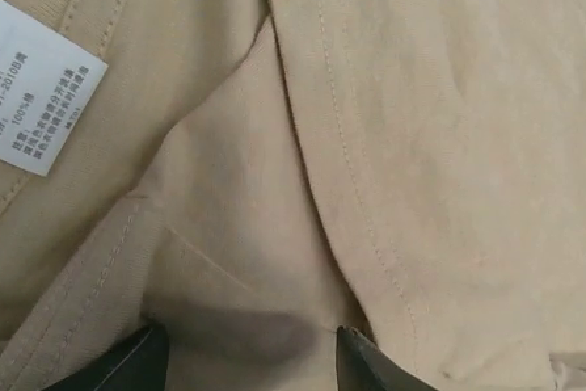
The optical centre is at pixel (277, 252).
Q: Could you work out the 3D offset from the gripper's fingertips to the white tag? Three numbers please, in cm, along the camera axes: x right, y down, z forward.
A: (-5.4, -6.2, -3.1)
